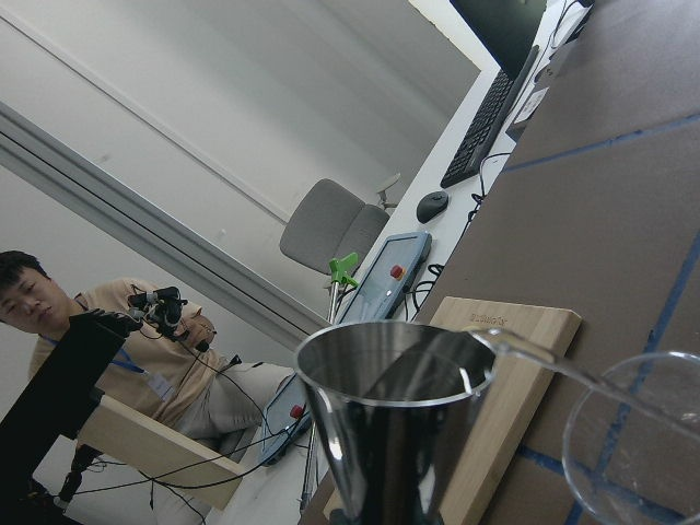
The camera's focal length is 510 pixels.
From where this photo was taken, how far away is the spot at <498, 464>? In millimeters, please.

~463 mm

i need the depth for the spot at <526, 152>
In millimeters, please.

~808 mm

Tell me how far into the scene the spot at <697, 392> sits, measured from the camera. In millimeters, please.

~189 mm

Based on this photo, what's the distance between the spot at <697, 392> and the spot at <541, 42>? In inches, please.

~54.0 in

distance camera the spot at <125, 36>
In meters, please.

~2.434 m

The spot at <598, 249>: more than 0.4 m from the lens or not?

yep

